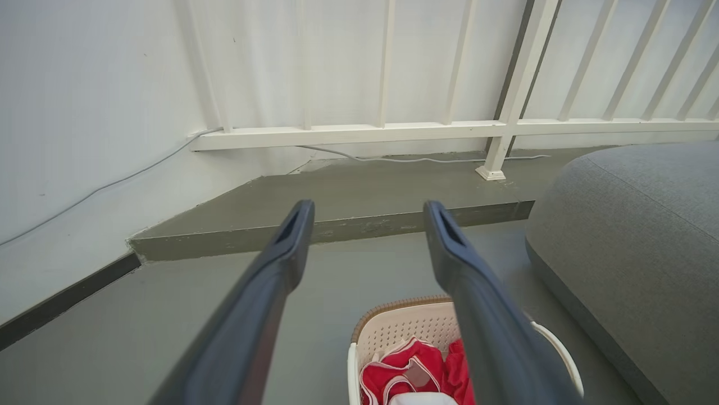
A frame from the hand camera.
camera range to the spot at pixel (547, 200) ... 53.6 centimetres
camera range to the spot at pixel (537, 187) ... 83.1 centimetres
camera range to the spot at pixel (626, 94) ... 80.7 centimetres
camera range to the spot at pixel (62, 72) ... 40.7 centimetres
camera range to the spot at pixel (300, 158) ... 89.2 centimetres
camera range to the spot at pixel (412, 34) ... 81.6 centimetres
